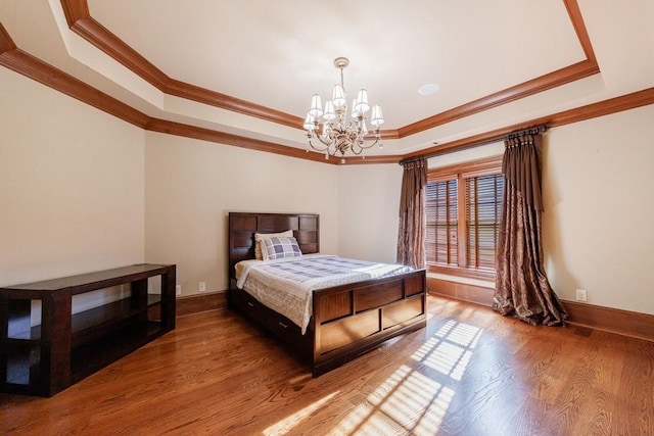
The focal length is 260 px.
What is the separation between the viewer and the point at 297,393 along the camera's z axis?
1.81 metres

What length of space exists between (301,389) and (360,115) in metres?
2.33

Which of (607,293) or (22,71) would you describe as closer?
(22,71)

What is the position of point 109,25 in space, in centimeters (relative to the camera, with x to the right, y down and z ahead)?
(-177, -157, 208)

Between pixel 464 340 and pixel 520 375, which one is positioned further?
pixel 464 340

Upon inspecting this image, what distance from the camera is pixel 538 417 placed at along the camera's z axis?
157 centimetres

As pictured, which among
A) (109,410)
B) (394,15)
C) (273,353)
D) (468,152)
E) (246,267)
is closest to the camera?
(109,410)

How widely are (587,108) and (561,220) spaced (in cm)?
125

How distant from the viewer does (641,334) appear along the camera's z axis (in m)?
2.58

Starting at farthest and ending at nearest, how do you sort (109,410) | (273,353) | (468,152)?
(468,152)
(273,353)
(109,410)

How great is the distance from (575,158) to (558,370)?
2.34m

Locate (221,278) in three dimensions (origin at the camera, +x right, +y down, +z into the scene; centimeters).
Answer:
(-150, 85, 363)

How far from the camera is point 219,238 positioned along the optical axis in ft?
11.9

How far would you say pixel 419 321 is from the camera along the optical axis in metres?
2.91

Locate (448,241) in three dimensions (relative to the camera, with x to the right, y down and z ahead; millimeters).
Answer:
(1972, 383, 4176)

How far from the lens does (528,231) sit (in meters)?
3.15

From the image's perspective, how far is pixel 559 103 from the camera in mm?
2752

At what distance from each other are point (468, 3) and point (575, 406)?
285cm

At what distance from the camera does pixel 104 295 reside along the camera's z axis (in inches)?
105

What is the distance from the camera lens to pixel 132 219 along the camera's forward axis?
3018mm

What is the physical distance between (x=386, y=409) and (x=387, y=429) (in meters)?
0.16

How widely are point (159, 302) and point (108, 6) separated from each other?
2.62m

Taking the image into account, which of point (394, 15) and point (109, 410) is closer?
point (109, 410)
